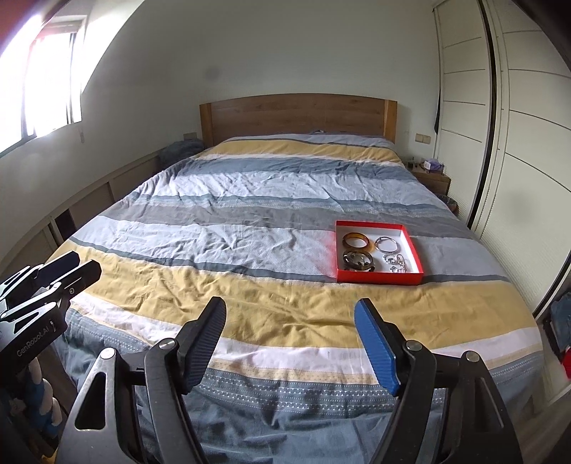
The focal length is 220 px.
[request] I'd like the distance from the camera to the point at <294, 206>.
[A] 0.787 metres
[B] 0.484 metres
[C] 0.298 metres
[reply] A
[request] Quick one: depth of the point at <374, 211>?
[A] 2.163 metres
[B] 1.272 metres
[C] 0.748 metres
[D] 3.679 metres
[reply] C
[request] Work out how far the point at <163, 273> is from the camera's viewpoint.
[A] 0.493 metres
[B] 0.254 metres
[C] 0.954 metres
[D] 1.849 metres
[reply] A
